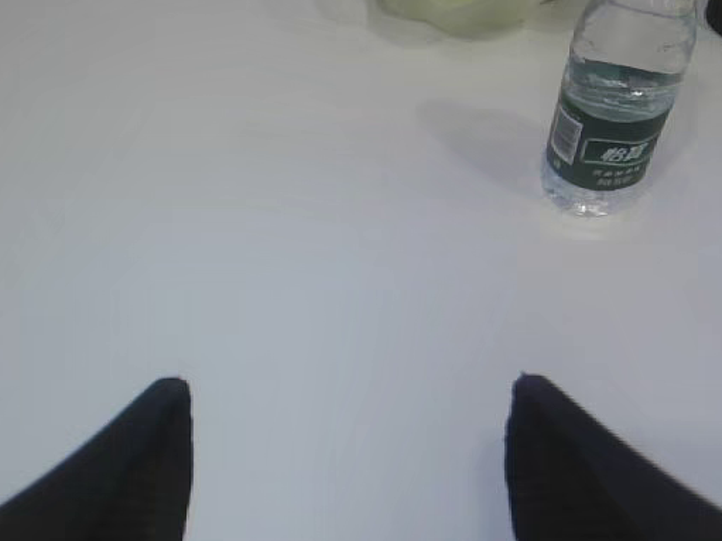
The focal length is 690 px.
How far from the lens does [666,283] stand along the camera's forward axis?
1.304ft

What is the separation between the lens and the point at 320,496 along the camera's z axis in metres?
0.332

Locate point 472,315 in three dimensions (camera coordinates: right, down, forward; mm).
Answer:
(62, 25, 388)

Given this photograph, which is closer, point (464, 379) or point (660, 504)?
point (660, 504)

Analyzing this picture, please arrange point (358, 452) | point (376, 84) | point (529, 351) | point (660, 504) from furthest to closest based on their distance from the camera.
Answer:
1. point (376, 84)
2. point (529, 351)
3. point (358, 452)
4. point (660, 504)

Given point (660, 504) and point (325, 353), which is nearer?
point (660, 504)

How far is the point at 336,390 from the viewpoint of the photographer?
1.191 ft

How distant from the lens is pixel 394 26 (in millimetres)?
539

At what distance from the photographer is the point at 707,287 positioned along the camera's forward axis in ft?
1.298

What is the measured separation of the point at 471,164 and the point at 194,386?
22.4 centimetres

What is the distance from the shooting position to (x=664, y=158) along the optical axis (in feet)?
1.483

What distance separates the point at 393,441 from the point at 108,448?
0.267m

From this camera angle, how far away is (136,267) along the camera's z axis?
41.1 centimetres

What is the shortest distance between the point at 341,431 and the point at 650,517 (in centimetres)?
27.9

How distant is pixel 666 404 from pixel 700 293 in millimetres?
75

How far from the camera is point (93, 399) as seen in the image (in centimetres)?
36.3

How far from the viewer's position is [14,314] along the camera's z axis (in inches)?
15.49

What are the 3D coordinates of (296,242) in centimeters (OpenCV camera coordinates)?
(-3.9, -1.7, 41.9)

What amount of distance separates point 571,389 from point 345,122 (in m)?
0.233

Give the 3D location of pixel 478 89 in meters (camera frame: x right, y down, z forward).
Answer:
(0.083, -0.129, 0.494)

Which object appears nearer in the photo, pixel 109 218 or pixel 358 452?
pixel 358 452

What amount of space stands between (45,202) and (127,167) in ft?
0.184

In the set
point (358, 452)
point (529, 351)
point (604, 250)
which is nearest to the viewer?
point (358, 452)
